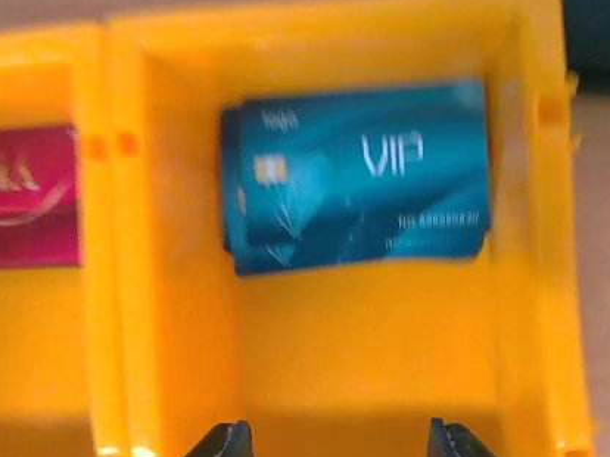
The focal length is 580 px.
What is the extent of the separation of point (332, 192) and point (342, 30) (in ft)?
0.202

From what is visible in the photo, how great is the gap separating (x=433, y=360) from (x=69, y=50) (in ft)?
0.527

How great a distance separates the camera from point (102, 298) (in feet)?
0.521

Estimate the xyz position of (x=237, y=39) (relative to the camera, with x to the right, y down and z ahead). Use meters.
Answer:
(-0.018, -0.051, 0.159)

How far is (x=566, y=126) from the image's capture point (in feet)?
0.469

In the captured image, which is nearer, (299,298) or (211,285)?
(211,285)

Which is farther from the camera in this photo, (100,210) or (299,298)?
(299,298)

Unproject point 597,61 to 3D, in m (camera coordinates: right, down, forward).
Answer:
(0.098, -0.056, 0.191)

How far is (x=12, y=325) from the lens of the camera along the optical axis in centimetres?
24.9

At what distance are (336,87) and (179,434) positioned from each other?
4.78 inches

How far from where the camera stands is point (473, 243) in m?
0.202

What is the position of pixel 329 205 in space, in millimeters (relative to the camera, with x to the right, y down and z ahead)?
(9, -8, 204)

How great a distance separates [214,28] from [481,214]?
107 millimetres

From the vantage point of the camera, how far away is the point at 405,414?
0.219m

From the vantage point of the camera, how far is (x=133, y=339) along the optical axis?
0.156 m

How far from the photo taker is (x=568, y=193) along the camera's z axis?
14.3 centimetres

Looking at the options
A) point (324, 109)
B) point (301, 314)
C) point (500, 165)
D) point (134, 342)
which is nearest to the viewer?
point (134, 342)

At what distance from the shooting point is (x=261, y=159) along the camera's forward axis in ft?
0.680

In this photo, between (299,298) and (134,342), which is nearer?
(134,342)

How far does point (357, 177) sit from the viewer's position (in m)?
0.202

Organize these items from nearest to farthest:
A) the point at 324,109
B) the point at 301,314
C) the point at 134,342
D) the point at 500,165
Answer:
the point at 134,342 < the point at 500,165 < the point at 324,109 < the point at 301,314

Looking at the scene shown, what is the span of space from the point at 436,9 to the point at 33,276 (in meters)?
0.194
